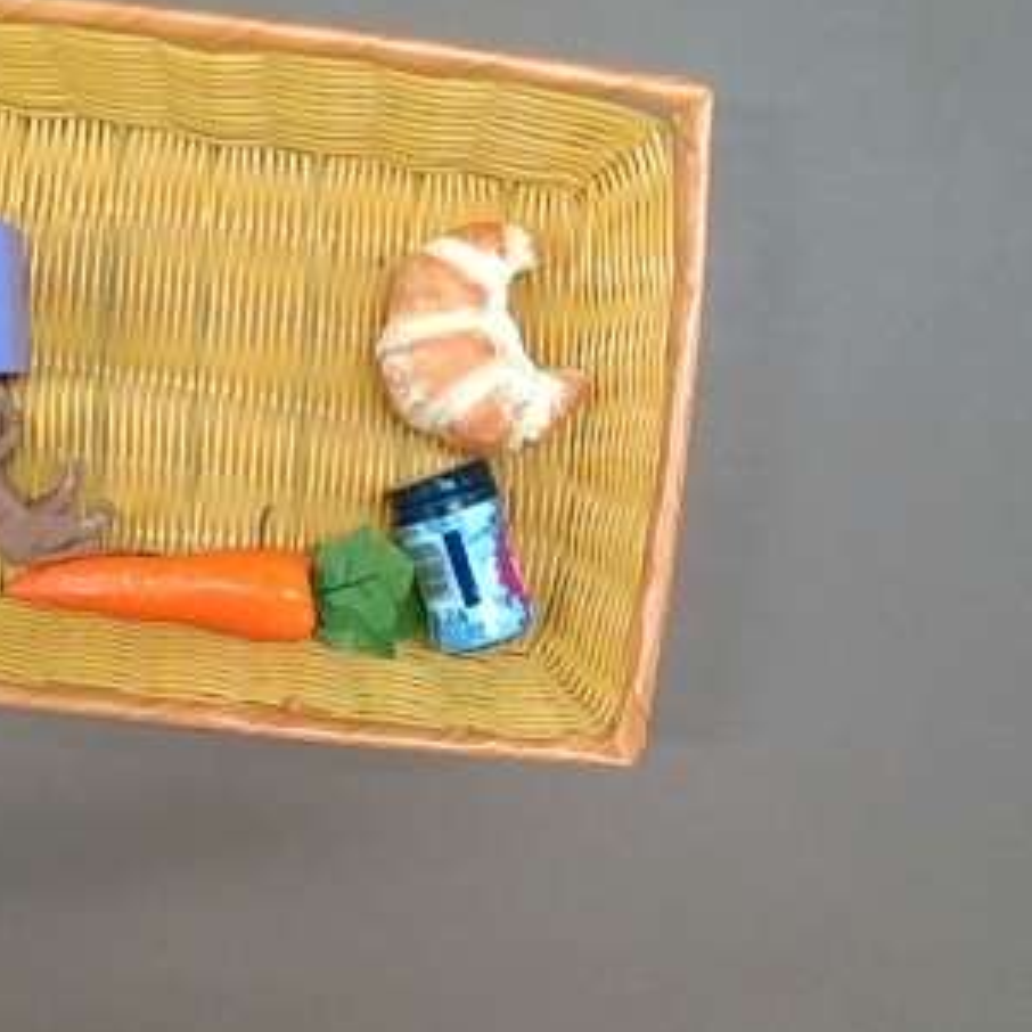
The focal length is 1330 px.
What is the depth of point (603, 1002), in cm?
65.5
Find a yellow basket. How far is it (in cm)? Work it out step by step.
Pixel: (216, 186)
Endpoints: (152, 719), (231, 20)
Size in pixels = √((231 - 152)² + (719 - 20)²) = 703 px
Real size ≈ 28.2 cm
Distance = focal length · real size / size in pixels = 1330 · 28.2 / 703 = 53.4 cm
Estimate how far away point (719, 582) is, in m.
0.62
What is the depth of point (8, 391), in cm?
59.4
